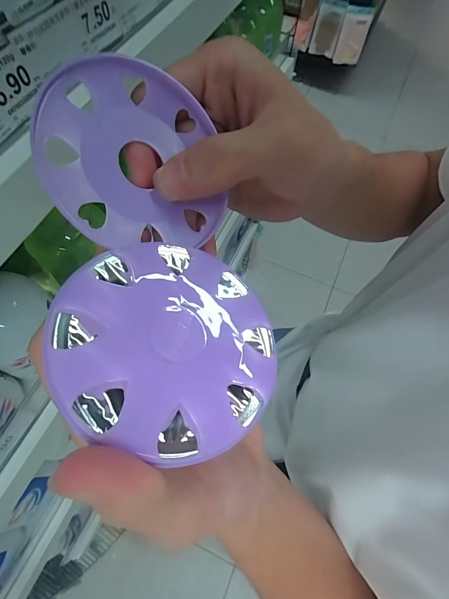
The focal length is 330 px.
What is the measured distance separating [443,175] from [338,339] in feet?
0.575

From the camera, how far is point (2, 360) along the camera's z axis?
292 mm

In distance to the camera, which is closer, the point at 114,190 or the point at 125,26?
the point at 114,190

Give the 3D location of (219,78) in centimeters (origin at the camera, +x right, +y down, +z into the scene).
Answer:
(-0.2, -9.2, 13.6)

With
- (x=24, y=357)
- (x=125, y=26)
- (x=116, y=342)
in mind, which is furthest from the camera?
(x=24, y=357)

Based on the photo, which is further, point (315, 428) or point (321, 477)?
point (315, 428)

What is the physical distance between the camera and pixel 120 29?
8.58 inches

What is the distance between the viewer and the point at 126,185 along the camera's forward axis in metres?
0.125

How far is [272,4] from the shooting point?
1.835 feet

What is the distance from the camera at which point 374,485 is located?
21.5cm

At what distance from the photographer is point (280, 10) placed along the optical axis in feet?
1.944

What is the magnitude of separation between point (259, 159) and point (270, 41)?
0.609m

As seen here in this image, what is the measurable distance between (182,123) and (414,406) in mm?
215

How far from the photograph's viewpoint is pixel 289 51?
66.6 cm

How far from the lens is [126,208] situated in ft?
0.410

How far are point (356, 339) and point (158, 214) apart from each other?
22.5cm

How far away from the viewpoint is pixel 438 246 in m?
0.243

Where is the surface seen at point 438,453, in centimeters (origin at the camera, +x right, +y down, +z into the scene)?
(11.8, 8.5, 18.1)

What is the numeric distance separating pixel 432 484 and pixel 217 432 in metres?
0.149

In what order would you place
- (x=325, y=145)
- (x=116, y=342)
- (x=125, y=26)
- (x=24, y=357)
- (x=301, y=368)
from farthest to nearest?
1. (x=301, y=368)
2. (x=24, y=357)
3. (x=125, y=26)
4. (x=325, y=145)
5. (x=116, y=342)

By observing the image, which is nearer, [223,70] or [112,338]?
[112,338]

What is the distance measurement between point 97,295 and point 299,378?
1.163ft

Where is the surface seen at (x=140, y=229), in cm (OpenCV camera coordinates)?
(-3.3, -2.7, 12.7)
